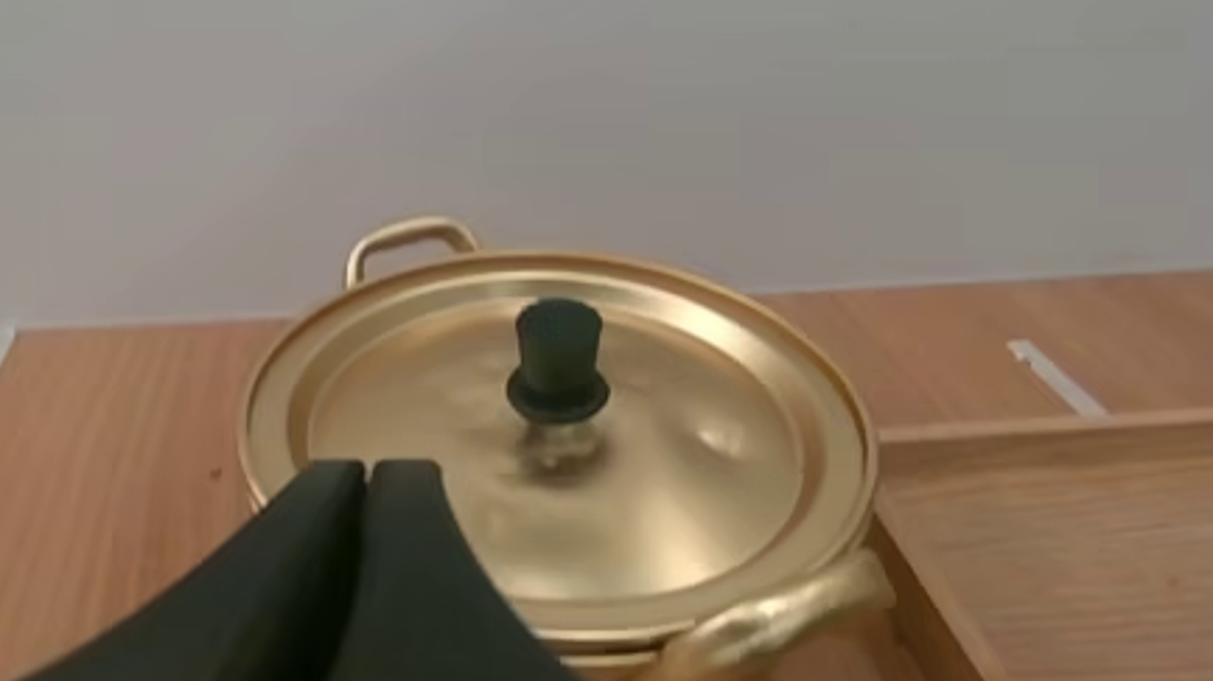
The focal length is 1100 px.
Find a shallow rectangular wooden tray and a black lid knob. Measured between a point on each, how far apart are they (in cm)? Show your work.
Shallow rectangular wooden tray: at (1133, 592), depth: about 32.9 cm
Black lid knob: at (556, 388), depth: about 28.6 cm
Gap across the image: about 19.1 cm
Depth gap = 32.9 - 28.6 = 4.3 cm
Straight-line distance = sqrt(gap across the image^2 + depth gap^2) = sqrt(19.1^2 + 4.3^2) = 19.6 cm
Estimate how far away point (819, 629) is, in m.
0.210
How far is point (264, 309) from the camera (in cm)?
50.2
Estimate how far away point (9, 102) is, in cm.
44.7
